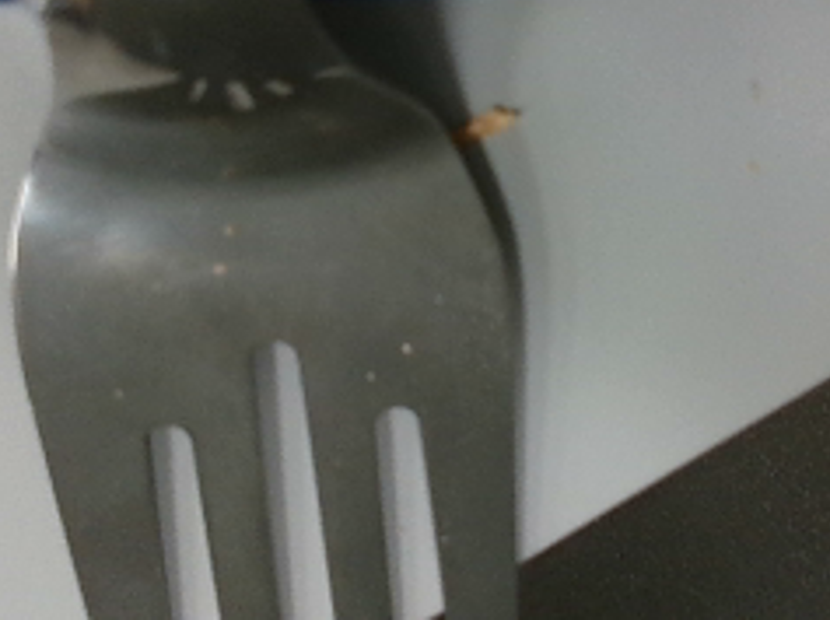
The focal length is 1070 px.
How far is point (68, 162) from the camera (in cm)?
7.9
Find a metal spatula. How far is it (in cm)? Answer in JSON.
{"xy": [208, 222], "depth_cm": 8.1}
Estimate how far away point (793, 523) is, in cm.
29.5
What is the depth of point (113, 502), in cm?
9.6
